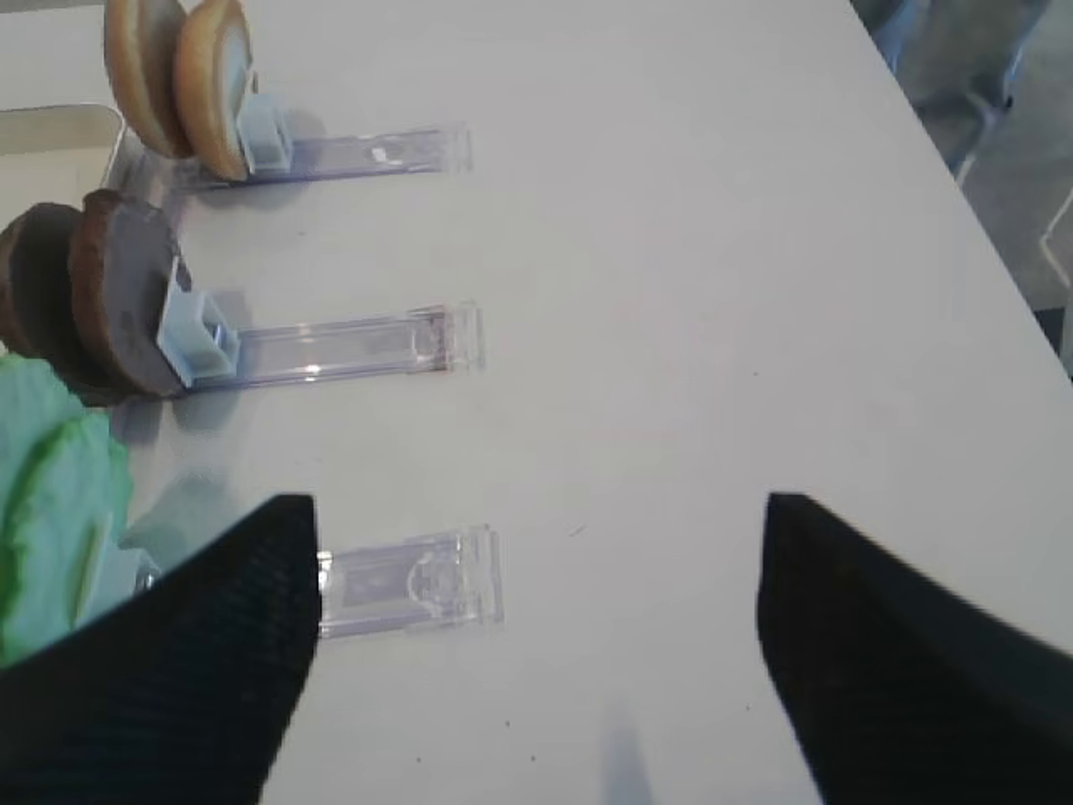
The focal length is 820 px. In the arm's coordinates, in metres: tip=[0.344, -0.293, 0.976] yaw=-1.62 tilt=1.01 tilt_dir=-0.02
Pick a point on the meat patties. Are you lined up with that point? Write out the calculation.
Meat patties: at (101, 302)
Where the gripper would land if lowered straight down: (566, 796)
Offset right in the image ≈ -0.162 m
Offset up in the image ≈ 0.145 m
Image right, in the arm's axes = (cos(yaw), sin(yaw)) = (cos(-1.62), sin(-1.62)) = (-0.049, -0.999)
Image up, in the arm's axes = (-sin(yaw), cos(yaw)) = (0.999, -0.049)
Move = offset right × image right + offset up × image up = -0.162 × (-0.049, -0.999) + 0.145 × (0.999, -0.049) = (0.153, 0.155) m
Goal = tip + move = (0.344, -0.293) + (0.153, 0.155) = (0.497, -0.138) m
Distance to move = √(0.153² + 0.155²) = 0.218 m
Lined up (within 0.02 m)? 0.218 ≥ 0.02, so no
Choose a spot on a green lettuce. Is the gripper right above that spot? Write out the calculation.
Green lettuce: at (51, 487)
Where the gripper would land if lowered straight down: (566, 796)
Offset right in the image ≈ -0.149 m
Offset up in the image ≈ 0.067 m
Image right, in the arm's axes = (cos(yaw), sin(yaw)) = (cos(-1.62), sin(-1.62)) = (-0.049, -0.999)
Image up, in the arm's axes = (-sin(yaw), cos(yaw)) = (0.999, -0.049)
Move = offset right × image right + offset up × image up = -0.149 × (-0.049, -0.999) + 0.067 × (0.999, -0.049) = (0.074, 0.146) m
Goal = tip + move = (0.344, -0.293) + (0.074, 0.146) = (0.418, -0.147) m
Distance to move = √(0.074² + 0.146²) = 0.164 m
Lined up (within 0.02 m)? 0.164 ≥ 0.02, so no
